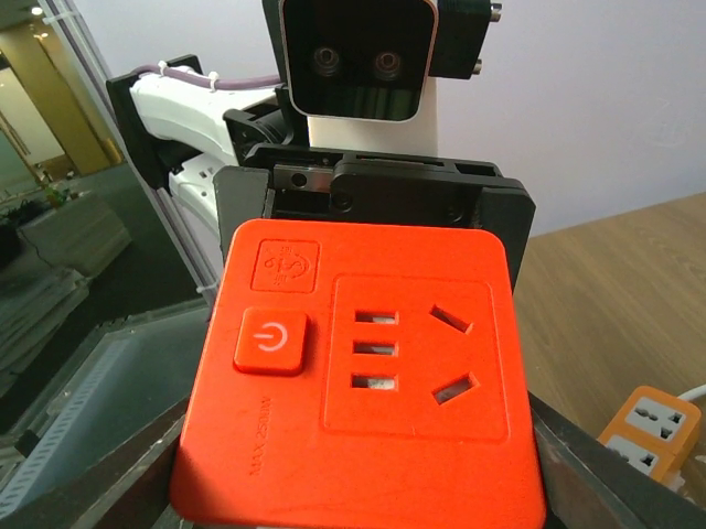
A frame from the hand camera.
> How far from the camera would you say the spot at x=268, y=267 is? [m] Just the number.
0.089
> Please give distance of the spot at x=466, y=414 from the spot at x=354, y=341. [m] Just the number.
0.023
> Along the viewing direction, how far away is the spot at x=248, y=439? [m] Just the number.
0.071
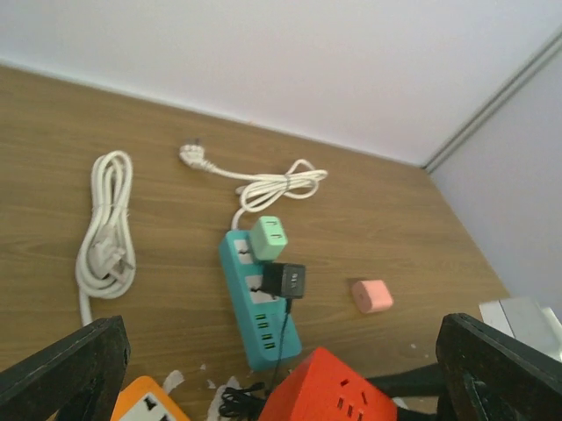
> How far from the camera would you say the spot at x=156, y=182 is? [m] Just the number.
0.453
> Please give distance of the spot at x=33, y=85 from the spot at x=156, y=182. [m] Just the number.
0.216
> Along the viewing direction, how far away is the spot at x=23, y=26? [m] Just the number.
0.446
